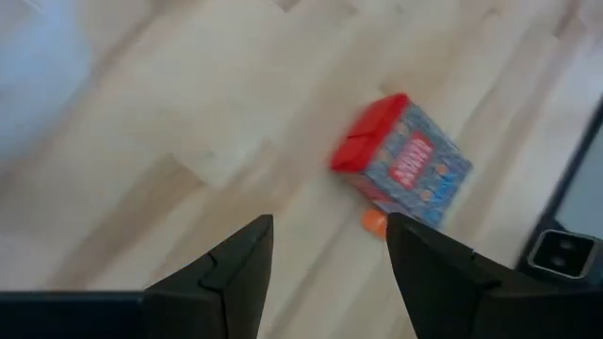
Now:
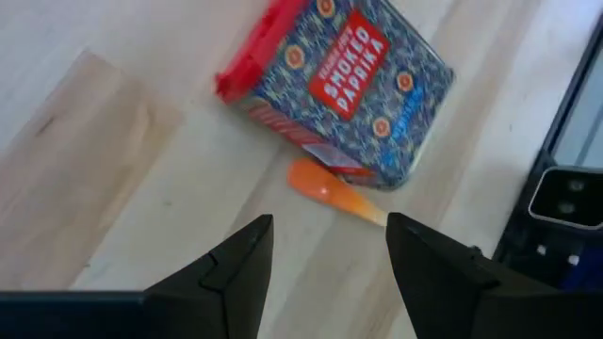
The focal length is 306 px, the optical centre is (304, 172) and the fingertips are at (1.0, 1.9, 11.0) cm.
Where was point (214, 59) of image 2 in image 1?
[326, 145]
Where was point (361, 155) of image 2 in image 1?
[413, 211]
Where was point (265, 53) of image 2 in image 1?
[368, 153]
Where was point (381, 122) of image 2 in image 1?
[426, 192]
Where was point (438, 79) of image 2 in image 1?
[461, 168]
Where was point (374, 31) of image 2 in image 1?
[426, 141]
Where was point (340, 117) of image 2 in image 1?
[404, 188]
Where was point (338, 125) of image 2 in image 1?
[403, 193]
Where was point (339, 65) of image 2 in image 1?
[405, 159]
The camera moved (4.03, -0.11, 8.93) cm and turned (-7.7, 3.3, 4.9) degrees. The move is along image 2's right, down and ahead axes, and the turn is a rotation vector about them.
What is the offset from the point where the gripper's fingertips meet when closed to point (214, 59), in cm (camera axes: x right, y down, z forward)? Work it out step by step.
Match in image 1: (326, 145)
Lens distortion: small
Without the rotation = (326, 145) rotated by (7.7, -3.3, -4.9) degrees = (304, 102)
Shift in x = 304 − 214 = 90 px
Pixels from centre = 304 − 304 = 0 px
Depth = (focal length × move right − pixels from centre × move ahead) ÷ shift = (306 × 4.03 − 0 × 8.93) ÷ 90 = (1233.18 − 0) ÷ 90 = 1233.18 ÷ 90 = 13.7 cm
Right of the camera = (x − centre x) × depth ÷ focal length = (214 − 304) × 13.7 ÷ 306 = -4.0 cm
Down from the camera = (y − centre y) × depth ÷ focal length = (59 − 172) × 13.7 ÷ 306 = -5.1 cm
From the fingertips = (right, down, depth) − fingertips = (-4.0, -5.1, 13.7) − (1.0, 1.9, 11.0) = (-5.0, -7.0, 2.7) cm
Is that point where the fingertips would close? no
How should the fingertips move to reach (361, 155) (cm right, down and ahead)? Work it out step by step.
Match in image 1: (413, 211)
Lens distortion: small
Without the rotation = (413, 211) rotated by (7.7, -3.3, -4.9) degrees = (394, 161)
Shift in x = 394 − 361 = 33 px
Pixels from centre = 394 − 304 = 90 px
Depth = (focal length × move right − pixels from centre × move ahead) ÷ shift = (306 × 4.03 − 90 × 8.93) ÷ 33 = (1233.18 − 803.7) ÷ 33 = 429.48 ÷ 33 = 13.0 cm
Right of the camera = (x − centre x) × depth ÷ focal length = (361 − 304) × 13.0 ÷ 306 = 2.4 cm
Down from the camera = (y − centre y) × depth ÷ focal length = (155 − 172) × 13.0 ÷ 306 = -0.7 cm
From the fingertips = (right, down, depth) − fingertips = (2.4, -0.7, 13.0) − (1.0, 1.9, 11.0) = (1.4, -2.6, 2.0) cm
Is that point where the fingertips would close? no
